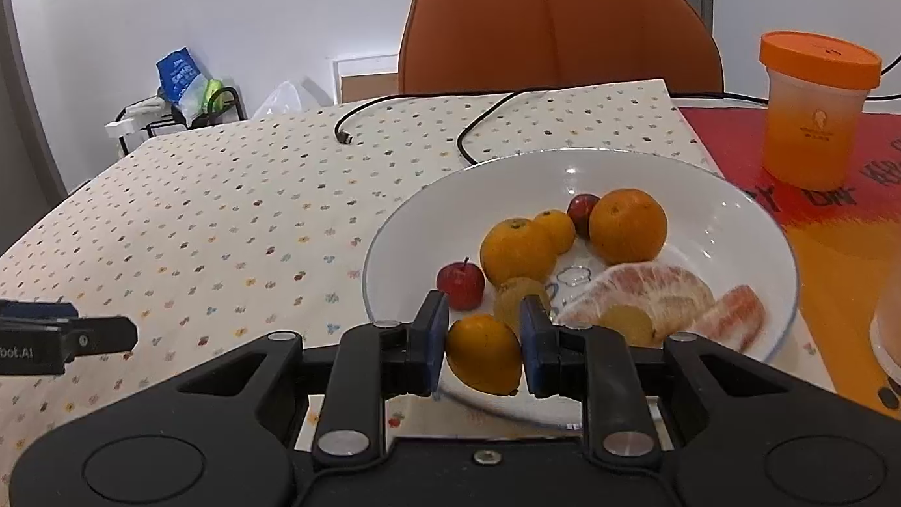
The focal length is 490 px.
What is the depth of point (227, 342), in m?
0.228
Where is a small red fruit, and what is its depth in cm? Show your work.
Location: (460, 281)
Edge pixels: (448, 264), (477, 306)
Span in the image = √((477 - 448)² + (306 - 264)²) = 51 px
Actual span ≈ 2.5 cm
Depth = focal length · actual span / span in the image = 490 · 2.5 / 51 = 24.0 cm
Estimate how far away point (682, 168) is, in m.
0.279
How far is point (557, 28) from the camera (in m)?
0.687
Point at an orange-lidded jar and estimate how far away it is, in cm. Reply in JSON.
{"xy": [822, 79], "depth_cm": 27.1}
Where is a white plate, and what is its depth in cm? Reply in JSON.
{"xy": [725, 237], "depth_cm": 23.9}
